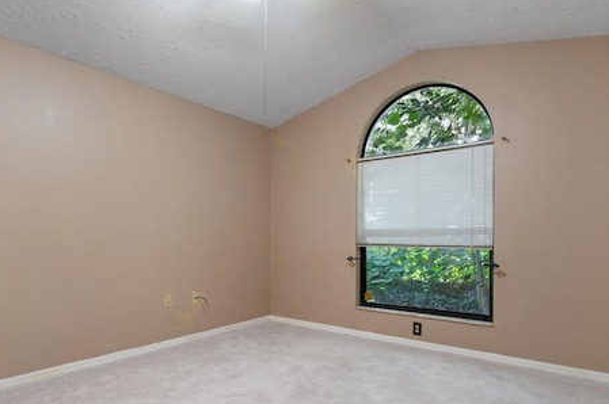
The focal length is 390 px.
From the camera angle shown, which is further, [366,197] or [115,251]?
[366,197]

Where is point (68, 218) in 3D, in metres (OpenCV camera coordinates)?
(-1.76, 0.13, 2.86)

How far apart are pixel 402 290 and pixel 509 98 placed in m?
1.91

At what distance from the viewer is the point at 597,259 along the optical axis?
9.47 feet

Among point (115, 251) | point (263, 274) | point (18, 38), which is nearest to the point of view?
point (18, 38)

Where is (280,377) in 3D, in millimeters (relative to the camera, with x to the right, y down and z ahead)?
(-174, 1242, 2683)

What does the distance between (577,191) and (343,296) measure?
7.15 feet

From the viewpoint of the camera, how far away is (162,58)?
3138mm

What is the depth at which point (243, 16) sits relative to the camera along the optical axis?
280cm

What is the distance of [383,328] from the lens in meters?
3.77

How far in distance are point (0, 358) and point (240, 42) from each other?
2.78m

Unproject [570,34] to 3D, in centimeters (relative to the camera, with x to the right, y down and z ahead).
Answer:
(193, -121, 303)

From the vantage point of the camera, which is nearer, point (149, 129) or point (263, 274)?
point (149, 129)

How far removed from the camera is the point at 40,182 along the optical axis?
2726 mm

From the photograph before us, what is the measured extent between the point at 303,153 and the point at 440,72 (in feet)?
5.25

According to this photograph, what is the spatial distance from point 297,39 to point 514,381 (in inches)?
117

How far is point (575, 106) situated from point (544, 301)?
1.48 m

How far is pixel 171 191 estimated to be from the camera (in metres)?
3.61

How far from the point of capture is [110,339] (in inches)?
119

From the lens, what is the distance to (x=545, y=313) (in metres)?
3.03

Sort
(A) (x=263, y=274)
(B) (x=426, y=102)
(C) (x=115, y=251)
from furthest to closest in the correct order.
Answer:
1. (A) (x=263, y=274)
2. (B) (x=426, y=102)
3. (C) (x=115, y=251)

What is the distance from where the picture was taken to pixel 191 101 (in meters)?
3.85
